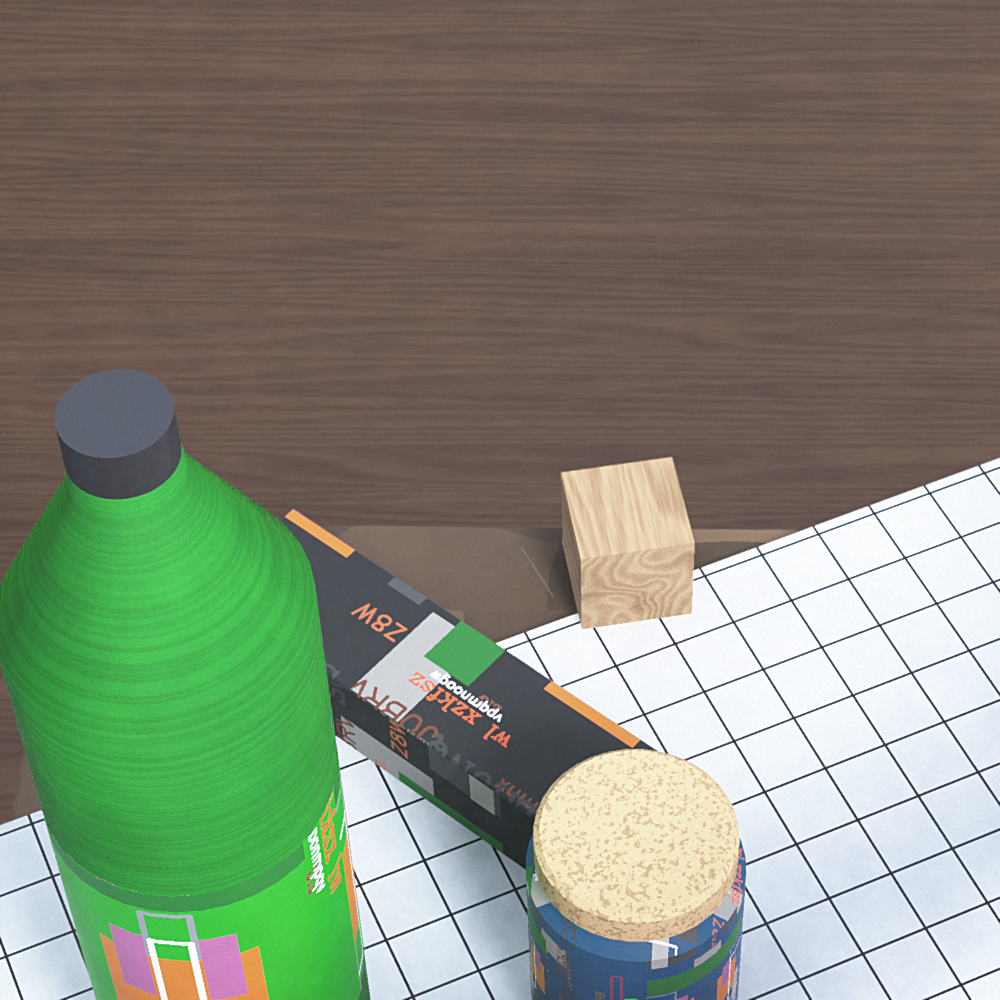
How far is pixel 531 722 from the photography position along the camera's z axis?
95.3 centimetres

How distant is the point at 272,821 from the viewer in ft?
2.51

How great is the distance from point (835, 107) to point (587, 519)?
1548 mm

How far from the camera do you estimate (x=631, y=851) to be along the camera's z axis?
839 mm

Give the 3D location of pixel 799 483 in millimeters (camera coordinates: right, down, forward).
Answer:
(241, -13, 2198)

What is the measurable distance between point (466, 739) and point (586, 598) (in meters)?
0.09

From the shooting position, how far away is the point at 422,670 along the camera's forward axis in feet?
3.18

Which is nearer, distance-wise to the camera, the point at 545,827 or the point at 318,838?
the point at 318,838

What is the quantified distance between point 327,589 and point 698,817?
204mm

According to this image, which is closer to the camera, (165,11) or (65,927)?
(65,927)

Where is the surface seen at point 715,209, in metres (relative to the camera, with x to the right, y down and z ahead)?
(0.190, -0.256, 2.405)

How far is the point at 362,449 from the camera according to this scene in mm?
2237

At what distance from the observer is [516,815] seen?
93.5 cm

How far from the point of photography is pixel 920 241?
2372 millimetres

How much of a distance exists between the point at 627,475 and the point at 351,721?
0.14 meters

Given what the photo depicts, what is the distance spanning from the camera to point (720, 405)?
88.80 inches
